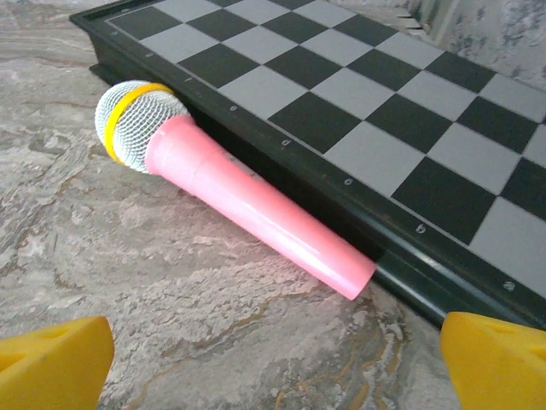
### Give the depth of the microphone seen at (x=240, y=192) relative to the camera. Measure in m.
0.169 metres.

### distance camera point (x=344, y=13)
Measure in m.
0.276 metres.

### How far into the scene is point (x=222, y=394), counting from the camera? Measure in m.
0.140 metres.

### Please determine how far apart point (x=183, y=230) and the microphone seen at (x=240, y=192) are. Measure in m.
0.043 metres.

### What is the direct line distance between point (x=161, y=134) and point (x=278, y=396)? Measure in m.
0.137 metres.

### How much more remote from the camera is point (x=390, y=298) than point (x=496, y=377)? Measure in m.
0.099 metres.

